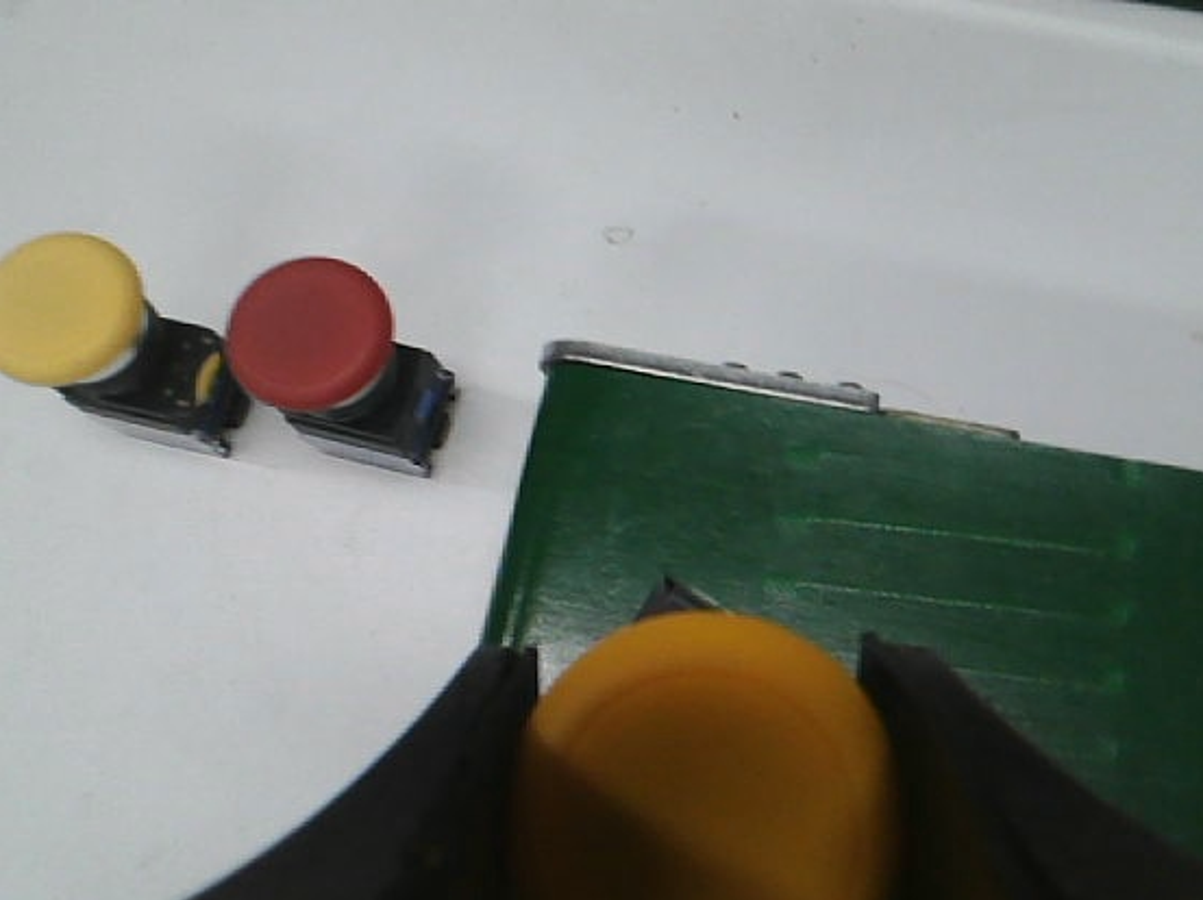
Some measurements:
If the robot picked up the yellow mushroom-head push button near (703, 827) and set it down at the yellow cap near (70, 298), would the object move farther from the camera or closer to the camera?
Answer:
farther
Measured against the yellow cap near (70, 298), does the yellow mushroom-head push button near (703, 827) sit left or right in the frame?
Answer:
right
Left or right: which way does the yellow mushroom-head push button near (703, 827) travel to reach the red button near (312, 325) in this shot?
Answer:
left
Does the red button near (312, 325) measure more than 2.1 centimeters in width? Yes or no?
Answer:
yes
To get the yellow cap near (70, 298) onto the yellow mushroom-head push button near (703, 827), is the required image direction down or up?
Answer:
down
Take the yellow mushroom-head push button near (703, 827) as the reference point: in the frame, is the red button near (312, 325) up or down from it?
Answer:
up
If the robot picked up the yellow mushroom-head push button near (703, 827) and carried it to the red button near (312, 325), would that object end up farther from the camera or closer to it than where it started?
Answer:
farther
